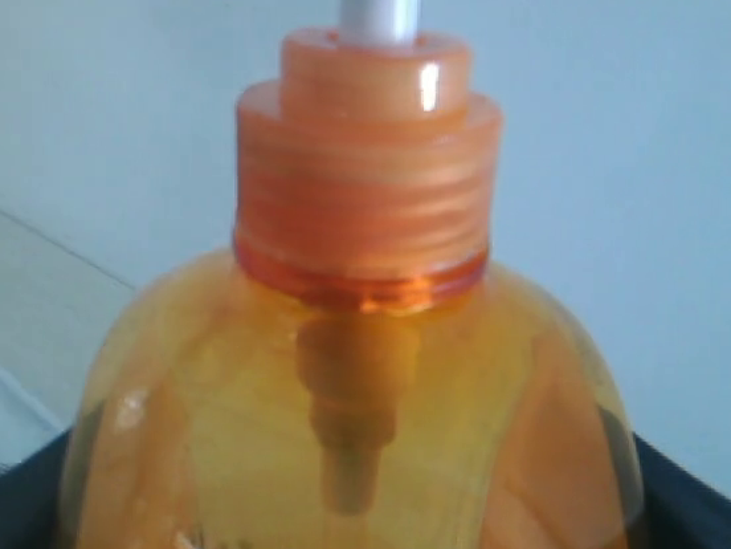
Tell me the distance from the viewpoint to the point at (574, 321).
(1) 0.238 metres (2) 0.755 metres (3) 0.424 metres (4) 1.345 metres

(3) 0.424 metres

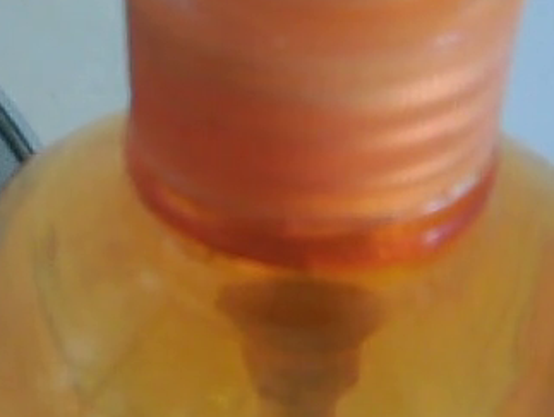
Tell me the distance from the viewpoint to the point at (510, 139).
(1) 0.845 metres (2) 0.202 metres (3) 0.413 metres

(3) 0.413 metres

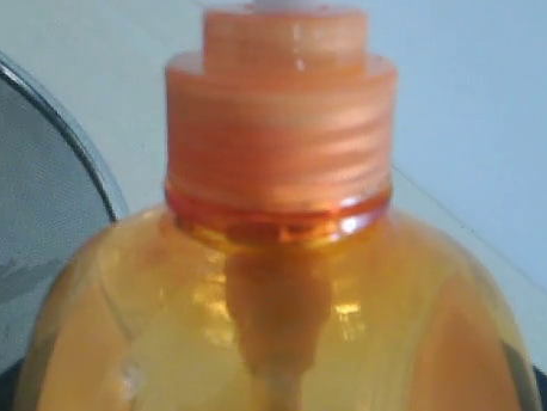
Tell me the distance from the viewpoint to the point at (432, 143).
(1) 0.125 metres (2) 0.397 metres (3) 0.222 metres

(2) 0.397 metres

